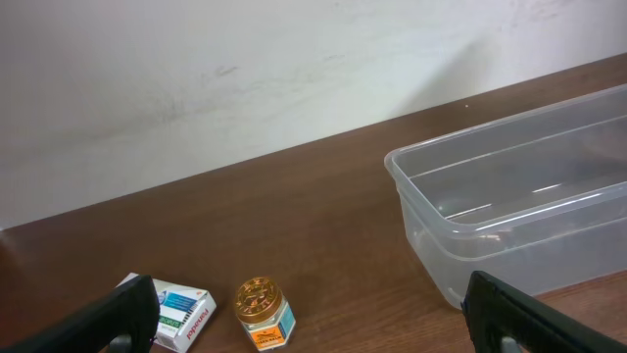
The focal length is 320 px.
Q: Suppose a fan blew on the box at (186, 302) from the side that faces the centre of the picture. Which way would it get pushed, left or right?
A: left
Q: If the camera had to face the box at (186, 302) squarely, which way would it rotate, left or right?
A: left
